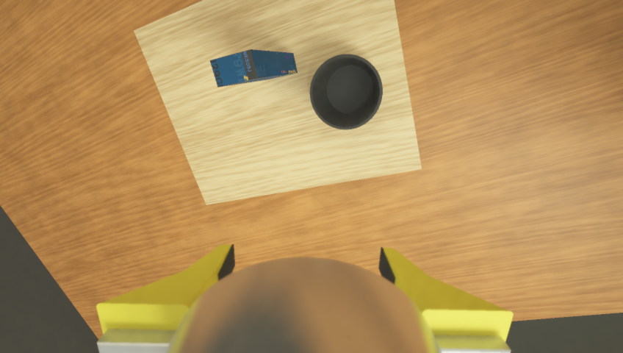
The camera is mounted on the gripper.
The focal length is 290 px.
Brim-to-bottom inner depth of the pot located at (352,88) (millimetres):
54
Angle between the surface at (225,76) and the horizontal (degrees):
0
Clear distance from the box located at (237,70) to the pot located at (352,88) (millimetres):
38
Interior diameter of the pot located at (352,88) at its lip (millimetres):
95
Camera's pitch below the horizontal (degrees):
64
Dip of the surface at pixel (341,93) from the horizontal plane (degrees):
0
